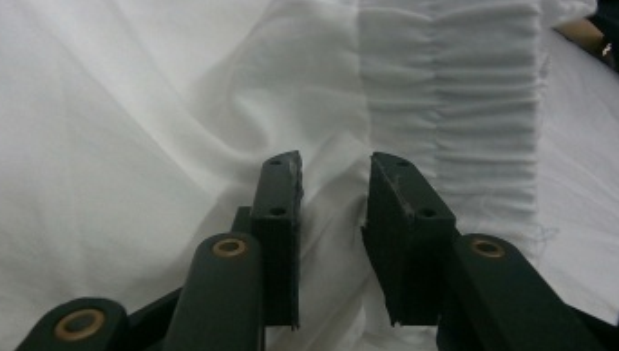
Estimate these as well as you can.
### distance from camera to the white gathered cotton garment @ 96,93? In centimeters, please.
It's about 12.1 cm away.

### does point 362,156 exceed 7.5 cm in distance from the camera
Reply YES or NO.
YES

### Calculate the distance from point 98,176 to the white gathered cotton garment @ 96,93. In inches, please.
~1.3 in

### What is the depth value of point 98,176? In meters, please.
0.106 m, roughly.

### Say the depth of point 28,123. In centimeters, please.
About 12.2 cm.

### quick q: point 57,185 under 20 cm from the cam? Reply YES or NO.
YES

